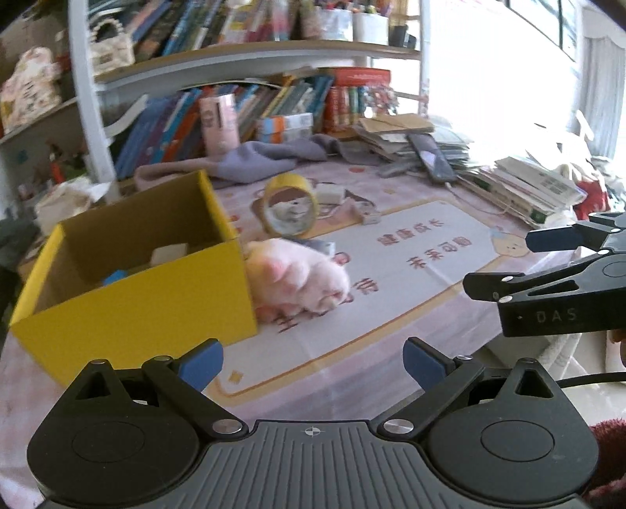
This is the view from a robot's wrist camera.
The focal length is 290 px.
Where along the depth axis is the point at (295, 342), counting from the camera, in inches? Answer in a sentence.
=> It's 11.5 inches away.
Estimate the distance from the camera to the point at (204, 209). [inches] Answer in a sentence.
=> The depth is 15.8 inches.
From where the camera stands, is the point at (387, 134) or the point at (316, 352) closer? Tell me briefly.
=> The point at (316, 352), it seems.
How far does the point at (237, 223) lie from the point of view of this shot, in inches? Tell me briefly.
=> Estimated at 19.0 inches.
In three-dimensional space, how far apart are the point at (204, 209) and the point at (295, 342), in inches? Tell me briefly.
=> roughly 9.6 inches
